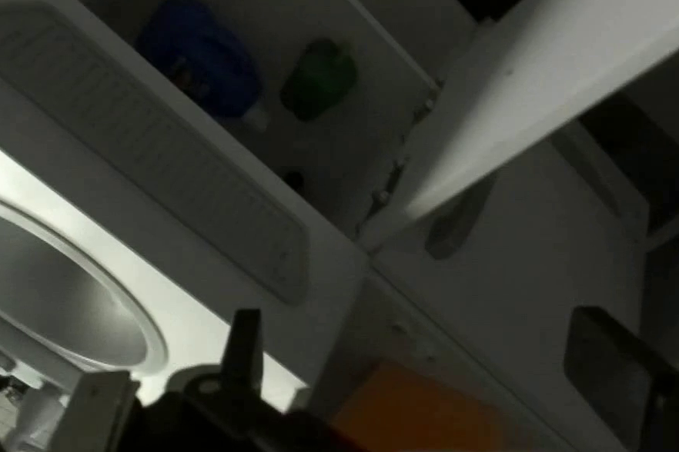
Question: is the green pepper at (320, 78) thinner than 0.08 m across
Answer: yep

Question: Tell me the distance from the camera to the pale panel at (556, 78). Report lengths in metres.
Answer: 0.240 m

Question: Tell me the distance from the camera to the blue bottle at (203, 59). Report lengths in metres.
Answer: 0.444 m

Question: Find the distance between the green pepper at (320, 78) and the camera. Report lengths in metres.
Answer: 0.425 m

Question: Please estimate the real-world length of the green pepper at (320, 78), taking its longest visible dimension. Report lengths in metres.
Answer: 0.066 m

